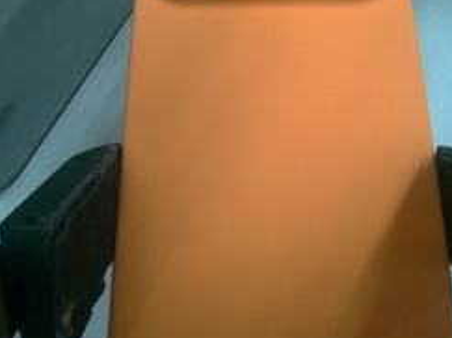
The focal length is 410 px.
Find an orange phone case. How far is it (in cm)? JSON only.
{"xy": [283, 266], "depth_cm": 8.0}
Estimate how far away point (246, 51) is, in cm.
9.3
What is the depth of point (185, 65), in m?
0.092
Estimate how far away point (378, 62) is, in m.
0.093
